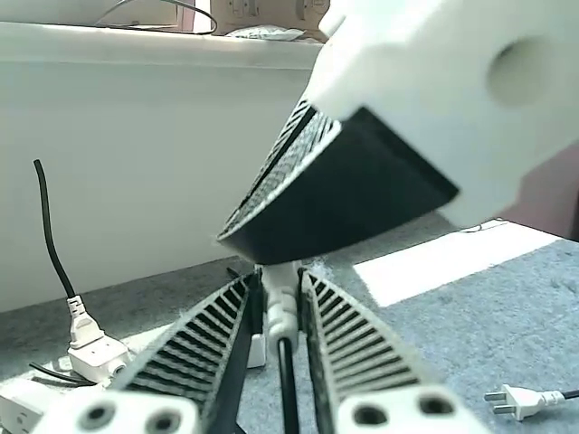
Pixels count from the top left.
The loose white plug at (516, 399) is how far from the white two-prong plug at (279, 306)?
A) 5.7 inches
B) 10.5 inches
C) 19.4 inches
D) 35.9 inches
B)
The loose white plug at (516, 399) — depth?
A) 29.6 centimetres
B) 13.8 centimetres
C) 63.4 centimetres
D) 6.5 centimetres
A)
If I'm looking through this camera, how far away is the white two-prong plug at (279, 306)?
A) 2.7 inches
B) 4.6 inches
B)
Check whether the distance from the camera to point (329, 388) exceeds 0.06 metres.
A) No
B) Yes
B)
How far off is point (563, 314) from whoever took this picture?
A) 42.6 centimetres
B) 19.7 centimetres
A)
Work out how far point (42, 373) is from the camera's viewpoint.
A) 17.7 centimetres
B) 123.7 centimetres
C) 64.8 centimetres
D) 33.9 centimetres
D)
